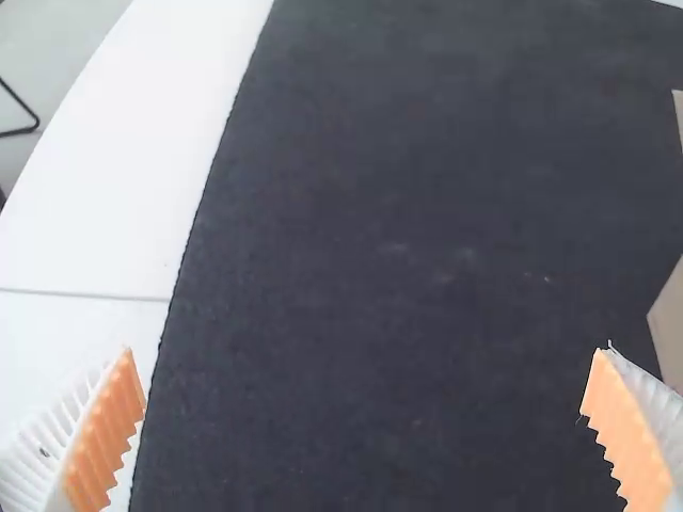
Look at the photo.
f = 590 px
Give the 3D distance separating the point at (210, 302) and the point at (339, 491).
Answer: 184 mm
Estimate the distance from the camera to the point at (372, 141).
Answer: 567 mm
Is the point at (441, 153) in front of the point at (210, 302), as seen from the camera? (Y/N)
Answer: N
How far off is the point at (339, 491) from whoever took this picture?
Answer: 367 mm
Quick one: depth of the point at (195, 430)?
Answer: 391 mm
